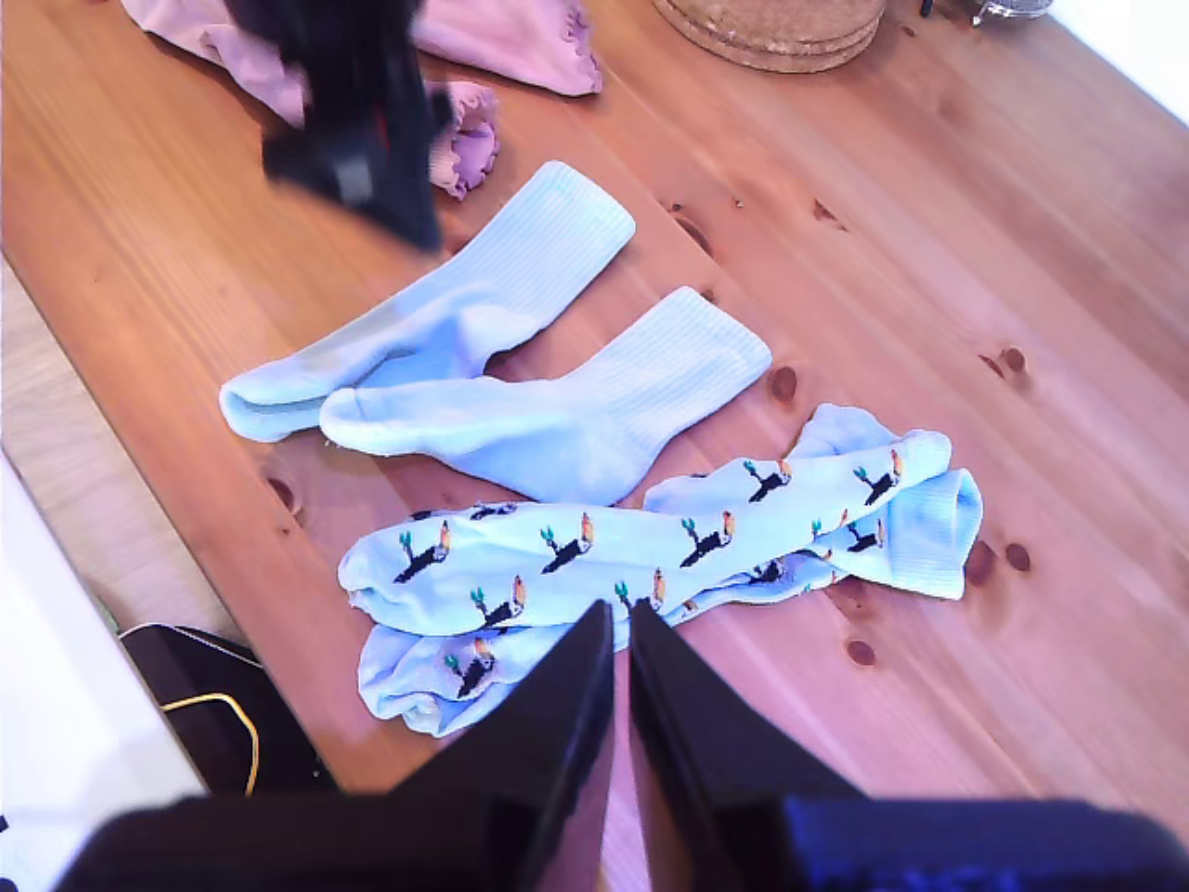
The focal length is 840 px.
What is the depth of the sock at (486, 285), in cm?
45.7
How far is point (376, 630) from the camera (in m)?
0.36
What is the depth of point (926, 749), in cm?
38.3
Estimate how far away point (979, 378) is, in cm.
49.0
